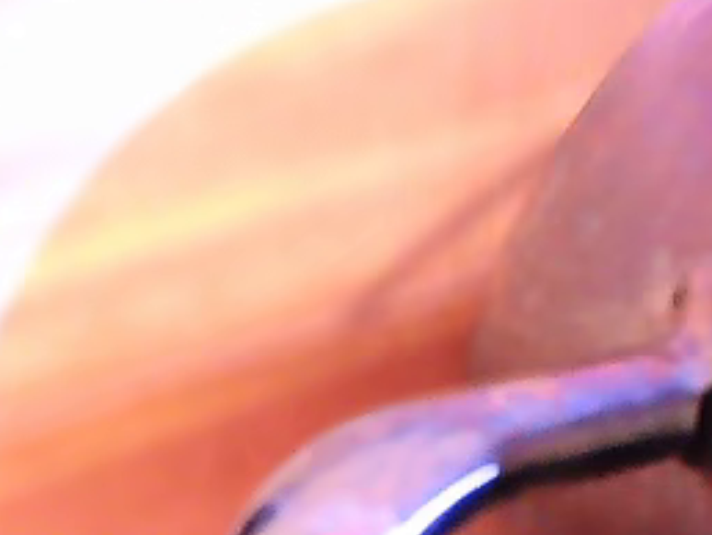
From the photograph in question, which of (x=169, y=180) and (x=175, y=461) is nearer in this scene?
(x=169, y=180)

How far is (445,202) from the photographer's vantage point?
0.241m

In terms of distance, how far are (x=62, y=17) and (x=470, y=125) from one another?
79 millimetres

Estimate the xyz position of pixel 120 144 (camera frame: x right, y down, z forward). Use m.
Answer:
(-0.043, -0.023, 0.227)

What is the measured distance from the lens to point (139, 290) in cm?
22.6

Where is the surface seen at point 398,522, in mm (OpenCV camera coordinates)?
(3, 19, 90)

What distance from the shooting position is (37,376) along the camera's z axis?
220 millimetres

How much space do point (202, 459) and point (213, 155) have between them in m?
0.146

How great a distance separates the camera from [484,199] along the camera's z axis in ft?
0.796

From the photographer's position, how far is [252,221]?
23.2cm

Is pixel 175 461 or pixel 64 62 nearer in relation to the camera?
pixel 64 62

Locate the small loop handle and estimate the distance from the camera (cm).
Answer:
[423, 492], 9.2 cm

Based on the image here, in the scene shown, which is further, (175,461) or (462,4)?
(175,461)

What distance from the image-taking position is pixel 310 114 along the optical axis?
0.235 m

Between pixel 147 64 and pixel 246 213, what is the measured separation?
33 millimetres

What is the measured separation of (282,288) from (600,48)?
77mm

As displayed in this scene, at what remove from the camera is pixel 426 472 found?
3.63 inches

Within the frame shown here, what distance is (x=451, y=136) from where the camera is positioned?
0.791 ft
